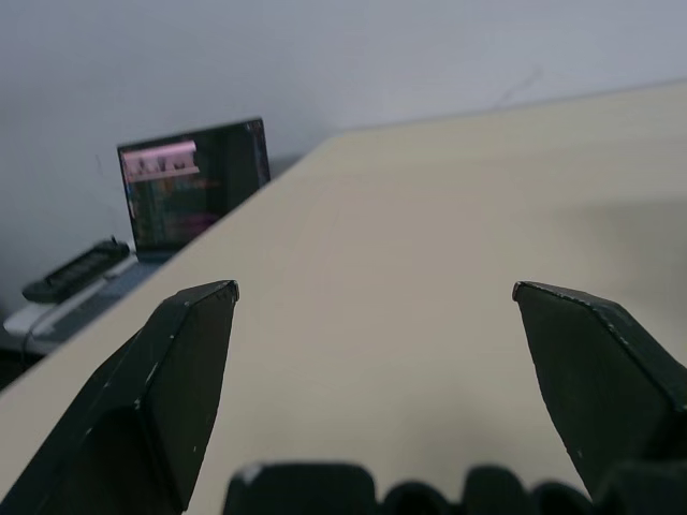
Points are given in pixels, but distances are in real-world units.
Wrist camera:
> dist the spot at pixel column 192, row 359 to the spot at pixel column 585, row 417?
7.1 centimeters
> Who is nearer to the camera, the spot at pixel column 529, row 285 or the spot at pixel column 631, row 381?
The spot at pixel column 631, row 381
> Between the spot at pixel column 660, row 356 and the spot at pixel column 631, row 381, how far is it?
0.6 centimeters
